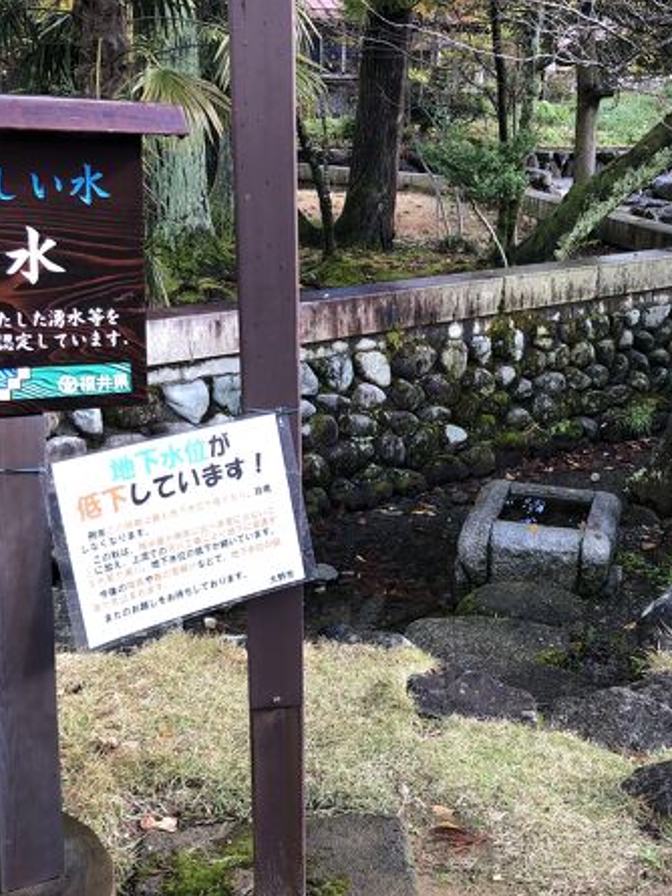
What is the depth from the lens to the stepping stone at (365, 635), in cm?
432.0
